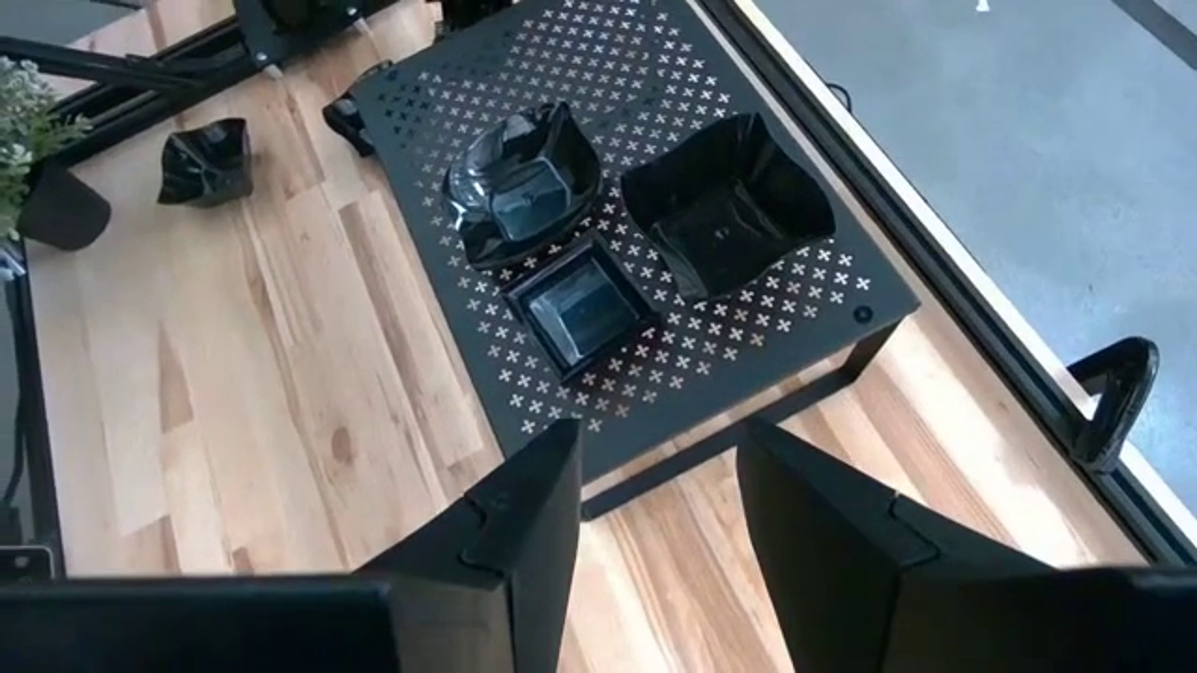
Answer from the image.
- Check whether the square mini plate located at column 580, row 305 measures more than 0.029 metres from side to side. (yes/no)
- yes
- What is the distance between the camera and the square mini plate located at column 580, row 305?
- approx. 32.8 centimetres
